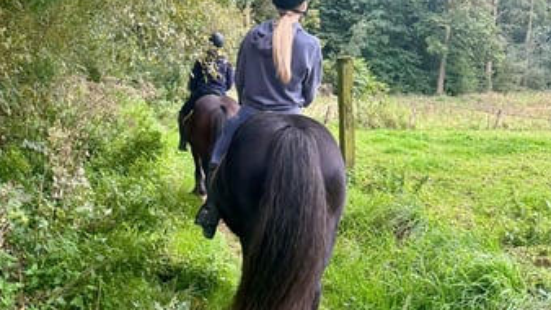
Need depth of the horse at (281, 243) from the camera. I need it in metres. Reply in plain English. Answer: The depth of the horse at (281, 243) is 2.96m.
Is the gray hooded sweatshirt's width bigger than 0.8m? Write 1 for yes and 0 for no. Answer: 0
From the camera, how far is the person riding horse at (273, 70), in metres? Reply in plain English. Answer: The person riding horse at (273, 70) has a depth from the camera of 3.28m.
